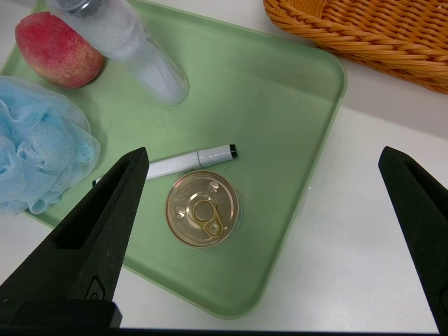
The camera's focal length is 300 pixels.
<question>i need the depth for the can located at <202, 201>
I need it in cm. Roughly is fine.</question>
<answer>I'd estimate 26 centimeters.</answer>
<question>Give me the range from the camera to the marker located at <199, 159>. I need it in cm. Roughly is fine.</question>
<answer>29 centimeters from the camera.</answer>
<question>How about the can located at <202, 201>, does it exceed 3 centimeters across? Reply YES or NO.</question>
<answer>YES</answer>
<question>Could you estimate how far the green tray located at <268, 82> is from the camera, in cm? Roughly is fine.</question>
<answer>About 31 centimeters.</answer>
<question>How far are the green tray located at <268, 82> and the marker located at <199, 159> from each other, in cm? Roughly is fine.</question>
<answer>Estimated: 11 centimeters.</answer>
